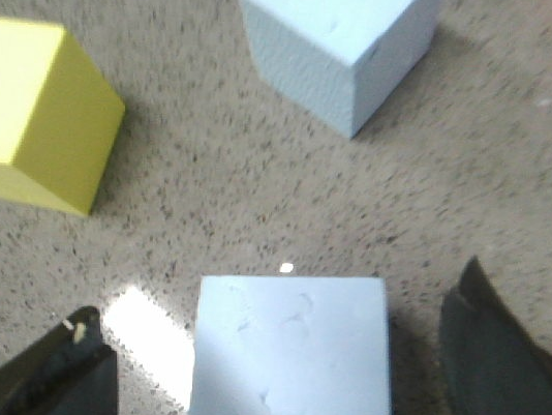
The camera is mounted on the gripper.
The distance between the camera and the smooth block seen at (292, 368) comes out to 15.1 centimetres.
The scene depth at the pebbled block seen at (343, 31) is 18.8 centimetres.
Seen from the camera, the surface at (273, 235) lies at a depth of 22.8 centimetres.
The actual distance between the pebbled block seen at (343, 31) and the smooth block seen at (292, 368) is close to 11.9 centimetres.
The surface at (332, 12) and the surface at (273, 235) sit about 9.6 centimetres from each other.
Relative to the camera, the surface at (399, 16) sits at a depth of 18.8 centimetres.
